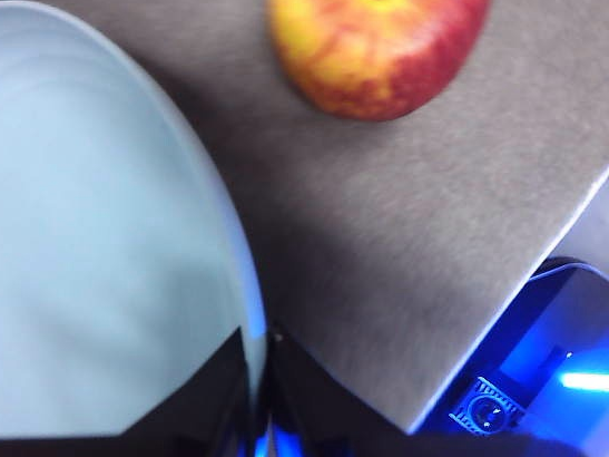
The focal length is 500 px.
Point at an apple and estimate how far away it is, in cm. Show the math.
Position in the image: (372, 40)
Edge pixels: (274, 44), (472, 44)
Apparent size = 472 − 274 = 198 px
True size ≈ 6.0 cm
Distance from the camera = focal length × true size ÷ apparent size = 500 × 6.0 ÷ 198 = 15.2 cm
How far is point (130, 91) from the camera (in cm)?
15.5
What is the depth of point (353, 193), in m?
0.20
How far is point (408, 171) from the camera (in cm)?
19.8
